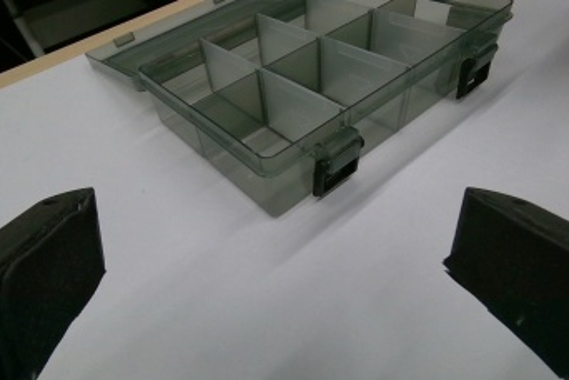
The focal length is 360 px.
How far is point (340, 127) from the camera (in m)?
0.168
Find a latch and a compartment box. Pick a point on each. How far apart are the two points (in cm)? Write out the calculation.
Latch: pixel (340, 152), depth ≈ 16.7 cm
Compartment box: pixel (325, 65), depth ≈ 22.8 cm
Offset in the image plane ≈ 6.3 cm
Depth offset = 22.8 − 16.7 = 6.1 cm
Total distance = √(offset in the image plane² + depth offset²) = √(6.3² + 6.1²) = 8.8 cm
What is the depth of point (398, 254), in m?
0.160
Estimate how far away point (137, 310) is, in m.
0.160
